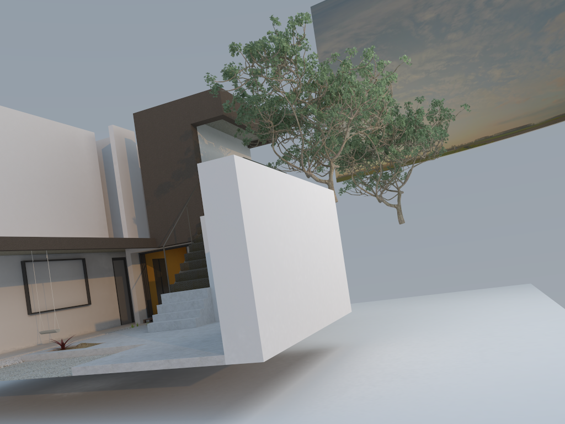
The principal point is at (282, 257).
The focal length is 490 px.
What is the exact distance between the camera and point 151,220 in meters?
13.3

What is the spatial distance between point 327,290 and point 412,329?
10.0 ft

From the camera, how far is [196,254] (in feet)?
37.6

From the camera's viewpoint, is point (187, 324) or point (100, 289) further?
point (100, 289)

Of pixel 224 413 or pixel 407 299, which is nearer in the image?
pixel 224 413

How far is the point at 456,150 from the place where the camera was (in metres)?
20.8

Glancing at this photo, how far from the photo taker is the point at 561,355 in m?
6.33

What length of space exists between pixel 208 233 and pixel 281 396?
2.37 metres

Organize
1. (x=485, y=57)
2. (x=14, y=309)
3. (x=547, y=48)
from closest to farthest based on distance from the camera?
(x=14, y=309) < (x=547, y=48) < (x=485, y=57)

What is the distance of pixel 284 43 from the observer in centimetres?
865

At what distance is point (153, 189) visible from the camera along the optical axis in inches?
523

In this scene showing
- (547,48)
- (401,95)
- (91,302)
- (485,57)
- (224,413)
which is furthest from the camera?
(401,95)

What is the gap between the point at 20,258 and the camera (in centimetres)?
1156

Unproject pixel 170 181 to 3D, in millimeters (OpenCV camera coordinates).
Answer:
(-2997, -2042, 13068)

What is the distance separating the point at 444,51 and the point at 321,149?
453 inches

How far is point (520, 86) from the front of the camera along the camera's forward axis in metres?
18.8

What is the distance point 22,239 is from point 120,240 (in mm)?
2803

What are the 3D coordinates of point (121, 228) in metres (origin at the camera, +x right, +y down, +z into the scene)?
(-4.99, -0.91, 15.10)

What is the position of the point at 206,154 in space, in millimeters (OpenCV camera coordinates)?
(-2082, -2847, 13371)

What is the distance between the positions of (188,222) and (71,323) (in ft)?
13.6

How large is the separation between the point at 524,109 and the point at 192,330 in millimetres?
16319

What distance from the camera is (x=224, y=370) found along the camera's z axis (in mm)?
8750

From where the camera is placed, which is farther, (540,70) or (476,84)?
(476,84)
